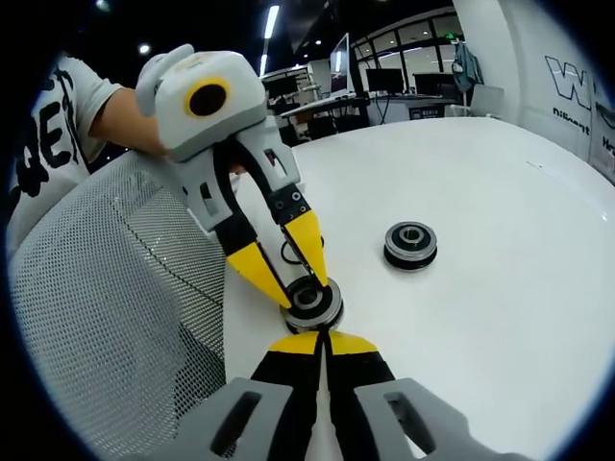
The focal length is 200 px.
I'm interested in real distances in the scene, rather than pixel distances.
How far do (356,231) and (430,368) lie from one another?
0.451 feet

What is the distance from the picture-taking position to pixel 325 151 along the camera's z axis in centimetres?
43.8

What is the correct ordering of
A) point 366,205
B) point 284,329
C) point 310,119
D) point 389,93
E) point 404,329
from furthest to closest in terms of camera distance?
point 310,119 → point 389,93 → point 366,205 → point 284,329 → point 404,329

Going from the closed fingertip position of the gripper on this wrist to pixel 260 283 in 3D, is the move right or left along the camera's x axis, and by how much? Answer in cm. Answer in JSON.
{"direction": "left", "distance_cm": 3.7}

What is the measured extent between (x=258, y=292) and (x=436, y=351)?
14.3 centimetres

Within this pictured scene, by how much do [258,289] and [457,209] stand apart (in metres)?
0.215

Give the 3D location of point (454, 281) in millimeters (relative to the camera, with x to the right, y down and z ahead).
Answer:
(100, 34, 121)

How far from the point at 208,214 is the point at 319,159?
32.4cm

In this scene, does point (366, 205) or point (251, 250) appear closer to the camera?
point (251, 250)

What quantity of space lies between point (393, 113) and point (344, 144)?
180.7 centimetres

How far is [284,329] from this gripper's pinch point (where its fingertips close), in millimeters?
27

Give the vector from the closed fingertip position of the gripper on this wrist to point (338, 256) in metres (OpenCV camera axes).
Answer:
(0.015, -0.044, 0.048)

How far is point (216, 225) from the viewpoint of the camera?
0.117 m

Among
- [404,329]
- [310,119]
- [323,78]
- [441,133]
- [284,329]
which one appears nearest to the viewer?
[404,329]

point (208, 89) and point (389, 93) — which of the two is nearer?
point (208, 89)

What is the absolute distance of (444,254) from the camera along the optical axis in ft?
0.469

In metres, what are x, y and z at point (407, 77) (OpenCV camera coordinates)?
(1.587, -2.773, 2.481)

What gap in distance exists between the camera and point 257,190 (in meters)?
0.348

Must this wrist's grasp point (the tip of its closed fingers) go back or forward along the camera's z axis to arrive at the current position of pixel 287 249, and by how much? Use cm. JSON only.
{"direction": "forward", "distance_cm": 7.3}

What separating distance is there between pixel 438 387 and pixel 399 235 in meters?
0.111

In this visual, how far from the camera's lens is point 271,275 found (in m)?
0.116

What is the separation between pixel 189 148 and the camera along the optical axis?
0.108 m

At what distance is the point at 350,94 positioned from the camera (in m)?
0.553

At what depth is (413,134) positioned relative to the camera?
431 millimetres

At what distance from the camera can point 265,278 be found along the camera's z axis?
0.116 metres

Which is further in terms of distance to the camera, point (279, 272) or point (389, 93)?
point (389, 93)

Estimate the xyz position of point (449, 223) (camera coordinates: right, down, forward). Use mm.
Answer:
(129, -12, 168)
